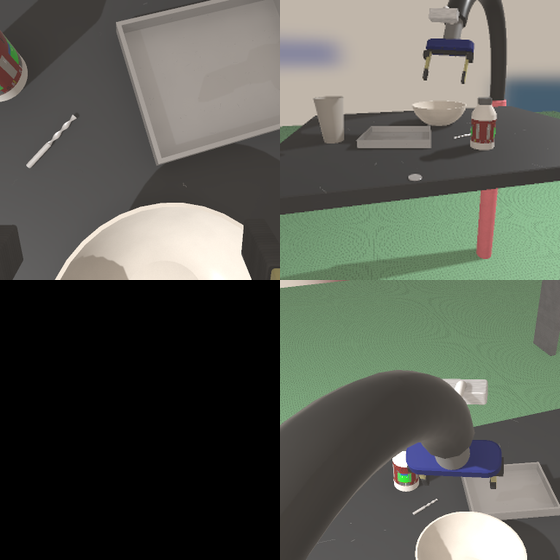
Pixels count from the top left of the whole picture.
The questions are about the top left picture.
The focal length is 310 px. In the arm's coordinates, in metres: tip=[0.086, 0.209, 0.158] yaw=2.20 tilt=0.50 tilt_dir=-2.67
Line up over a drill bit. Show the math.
Drill bit: pixel (49, 144)
Spot straight below the gripper: (129, 219)
Error right in the picture ≈ -0.070 m
Error up in the picture ≈ 0.064 m
Picture right, in the arm's axes = (cos(yaw), sin(yaw)) = (cos(2.20), sin(2.20)) = (-0.589, 0.808)
Picture up, in the arm's axes = (-sin(yaw), cos(yaw)) = (-0.808, -0.589)
Move = error right · picture right + error up · picture up = -0.070 · (-0.589, 0.808) + 0.064 · (-0.808, -0.589) = (-0.010, -0.094) m
New position = tip + move = (0.086, 0.209) + (-0.010, -0.094) = (0.076, 0.115) m
Distance to move = √((-0.010)² + (-0.094)²) = 0.095 m
Lined up to begin with (within 0.02 m)? 0.095 ≥ 0.02, so no
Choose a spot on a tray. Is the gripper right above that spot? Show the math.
Tray: pixel (218, 74)
Spot straight below the gripper: (129, 219)
Error right in the picture ≈ 0.088 m
Error up in the picture ≈ 0.129 m
Picture right, in the arm's axes = (cos(yaw), sin(yaw)) = (cos(2.20), sin(2.20)) = (-0.589, 0.808)
Picture up, in the arm's axes = (-sin(yaw), cos(yaw)) = (-0.808, -0.589)
Move = error right · picture right + error up · picture up = 0.088 · (-0.589, 0.808) + 0.129 · (-0.808, -0.589) = (-0.156, -0.005) m
New position = tip + move = (0.086, 0.209) + (-0.156, -0.005) = (-0.070, 0.204) m
Distance to move = √((-0.156)² + (-0.005)²) = 0.156 m
Lined up (within 0.02 m)? 0.156 ≥ 0.02, so no
